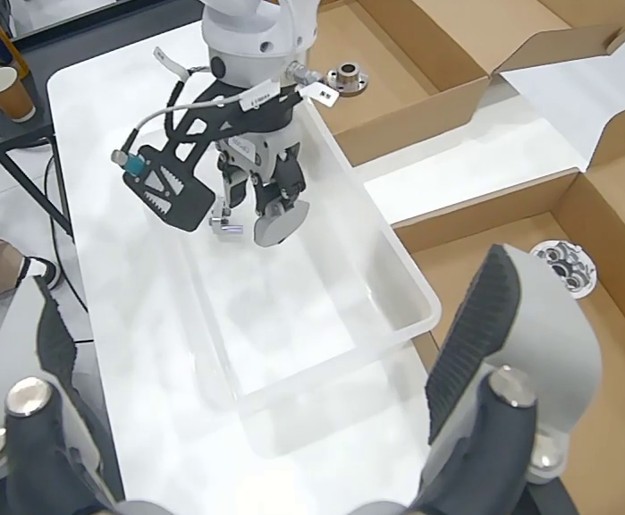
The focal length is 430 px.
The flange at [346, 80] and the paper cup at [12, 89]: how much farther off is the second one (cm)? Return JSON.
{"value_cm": 18.8}
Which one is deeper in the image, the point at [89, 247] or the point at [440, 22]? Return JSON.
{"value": "point at [440, 22]"}
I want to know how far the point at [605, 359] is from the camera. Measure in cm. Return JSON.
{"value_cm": 41.5}
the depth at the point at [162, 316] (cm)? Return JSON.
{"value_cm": 43.3}
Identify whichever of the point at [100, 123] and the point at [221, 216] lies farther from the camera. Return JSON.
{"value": "point at [100, 123]"}
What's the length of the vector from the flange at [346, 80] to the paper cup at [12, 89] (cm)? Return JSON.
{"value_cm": 65.7}
